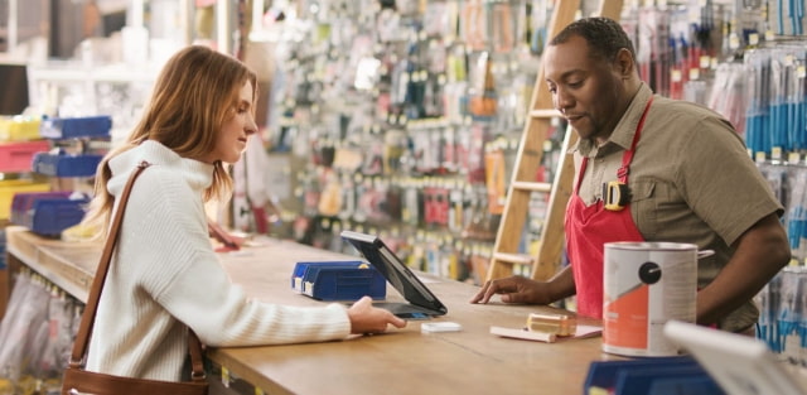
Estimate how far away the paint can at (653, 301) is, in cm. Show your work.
Edges: (650, 242), (650, 357)
Physical size ≈ 22.6 cm
Apparent size = 357 - 242 = 115 px
Focal length ≈ 1060 px
Depth = focal length · physical size / apparent size = 1060 · 22.6 / 115 = 208.3 cm
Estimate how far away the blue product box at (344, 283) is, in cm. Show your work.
Edges: (291, 281), (386, 281)
Physical size ≈ 29.2 cm
Apparent size = 386 - 291 = 95 px
Depth = focal length · physical size / apparent size = 1060 · 29.2 / 95 = 325.8 cm
